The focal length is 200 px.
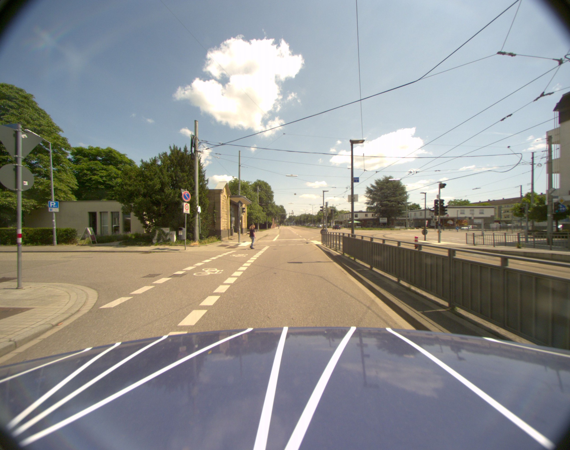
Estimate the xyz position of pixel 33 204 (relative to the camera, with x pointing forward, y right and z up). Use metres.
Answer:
(16.23, -20.44, 1.86)

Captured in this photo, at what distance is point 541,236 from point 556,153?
316 inches

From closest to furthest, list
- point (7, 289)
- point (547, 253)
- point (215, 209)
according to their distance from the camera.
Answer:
point (7, 289), point (547, 253), point (215, 209)

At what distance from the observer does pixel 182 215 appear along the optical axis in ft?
44.0

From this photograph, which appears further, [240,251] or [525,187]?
[525,187]

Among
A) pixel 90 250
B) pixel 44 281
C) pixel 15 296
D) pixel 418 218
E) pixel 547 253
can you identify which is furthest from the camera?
pixel 418 218

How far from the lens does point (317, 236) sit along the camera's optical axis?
17649 millimetres

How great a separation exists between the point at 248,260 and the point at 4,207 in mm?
22347

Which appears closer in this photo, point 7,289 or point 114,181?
point 7,289

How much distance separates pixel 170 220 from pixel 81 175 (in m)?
22.6

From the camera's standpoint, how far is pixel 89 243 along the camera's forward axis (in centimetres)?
1398

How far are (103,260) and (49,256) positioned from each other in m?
3.59

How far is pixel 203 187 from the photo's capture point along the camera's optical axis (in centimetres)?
1519

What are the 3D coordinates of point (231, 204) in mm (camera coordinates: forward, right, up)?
(21086, -5734, 2372)

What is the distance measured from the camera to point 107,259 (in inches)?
354

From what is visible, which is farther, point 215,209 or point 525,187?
point 525,187

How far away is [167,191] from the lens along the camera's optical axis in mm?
13220

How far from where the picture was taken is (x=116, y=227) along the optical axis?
18997mm

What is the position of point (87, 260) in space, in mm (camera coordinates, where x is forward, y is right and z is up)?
(8719, -8666, -1464)

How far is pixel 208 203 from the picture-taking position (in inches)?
625

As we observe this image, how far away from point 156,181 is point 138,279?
8661mm

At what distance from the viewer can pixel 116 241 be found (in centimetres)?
1488

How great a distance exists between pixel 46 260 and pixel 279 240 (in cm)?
1637
